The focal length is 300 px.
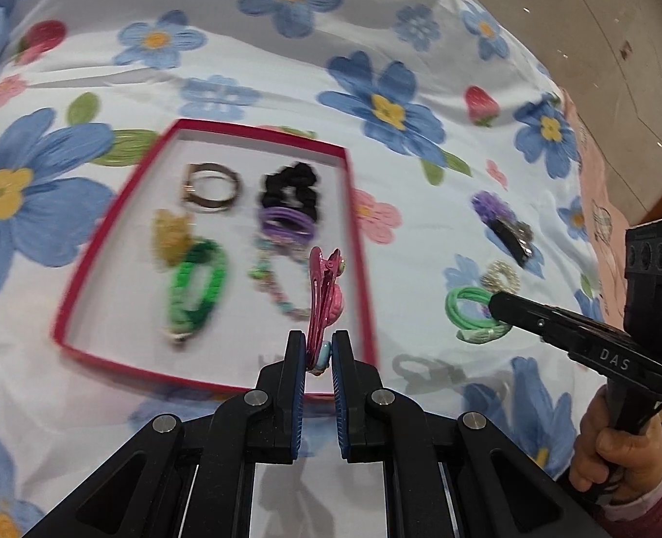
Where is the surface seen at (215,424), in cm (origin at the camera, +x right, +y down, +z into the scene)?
(-2.9, 4.0, 6.5)

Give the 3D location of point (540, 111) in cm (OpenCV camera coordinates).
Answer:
(59.1, -43.1, 59.4)

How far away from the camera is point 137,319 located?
175mm

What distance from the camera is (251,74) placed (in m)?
0.377

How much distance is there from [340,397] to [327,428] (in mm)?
90

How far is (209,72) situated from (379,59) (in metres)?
0.319

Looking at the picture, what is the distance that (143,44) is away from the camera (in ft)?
0.943

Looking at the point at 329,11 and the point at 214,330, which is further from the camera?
the point at 329,11

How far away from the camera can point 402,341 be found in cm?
24.0

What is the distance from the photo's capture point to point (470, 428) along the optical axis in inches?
2.53

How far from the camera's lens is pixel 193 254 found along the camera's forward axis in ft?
0.697

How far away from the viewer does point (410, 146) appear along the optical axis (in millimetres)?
475

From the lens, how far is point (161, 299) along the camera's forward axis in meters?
0.191

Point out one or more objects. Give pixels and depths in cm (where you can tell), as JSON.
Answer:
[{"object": "red-rimmed tray", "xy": [355, 247], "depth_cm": 25.8}, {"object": "green braided bracelet", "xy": [197, 289]}, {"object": "small gold clip", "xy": [171, 236], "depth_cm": 19.9}, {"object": "beaded bracelet", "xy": [273, 288]}, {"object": "bedspread", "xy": [428, 216], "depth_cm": 36.8}, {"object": "pink hair clip", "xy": [324, 289], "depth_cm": 13.3}]

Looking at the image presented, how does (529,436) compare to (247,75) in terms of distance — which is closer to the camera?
(529,436)

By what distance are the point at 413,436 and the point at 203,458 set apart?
0.165ft

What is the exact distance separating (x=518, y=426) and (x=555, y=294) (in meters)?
0.318

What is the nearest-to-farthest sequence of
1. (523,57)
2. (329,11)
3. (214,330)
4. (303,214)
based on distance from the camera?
(214,330)
(303,214)
(329,11)
(523,57)
